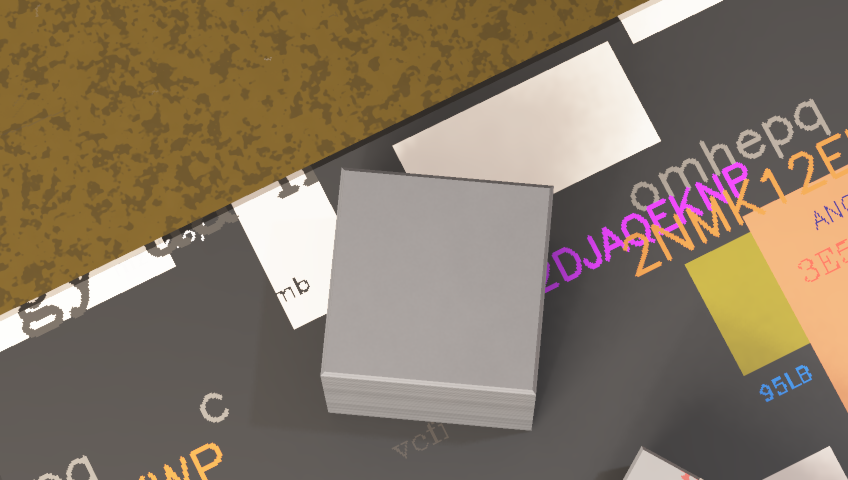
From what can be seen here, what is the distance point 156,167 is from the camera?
1543mm

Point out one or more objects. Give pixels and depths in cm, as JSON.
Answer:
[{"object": "cube", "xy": [436, 298], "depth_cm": 74.9}]

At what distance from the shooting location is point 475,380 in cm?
74.5

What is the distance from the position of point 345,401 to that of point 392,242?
46 millimetres

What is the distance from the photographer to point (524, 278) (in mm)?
750

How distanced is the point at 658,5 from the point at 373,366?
0.13m

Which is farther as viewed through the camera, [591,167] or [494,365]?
[591,167]

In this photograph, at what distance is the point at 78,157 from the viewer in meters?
1.54

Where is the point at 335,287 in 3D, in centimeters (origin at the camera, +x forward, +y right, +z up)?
(75.0, -2.0, -1.1)

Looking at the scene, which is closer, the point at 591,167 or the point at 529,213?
the point at 529,213

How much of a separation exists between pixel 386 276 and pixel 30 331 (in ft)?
0.33

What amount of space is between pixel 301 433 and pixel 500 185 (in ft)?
0.28

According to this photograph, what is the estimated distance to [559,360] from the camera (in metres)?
0.80

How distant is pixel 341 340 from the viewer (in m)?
0.75

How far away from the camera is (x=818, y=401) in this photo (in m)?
0.79

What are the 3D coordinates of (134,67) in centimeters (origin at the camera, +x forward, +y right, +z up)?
(155.4, -13.9, 8.3)

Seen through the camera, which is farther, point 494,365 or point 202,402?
point 202,402

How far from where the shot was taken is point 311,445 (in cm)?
79.2
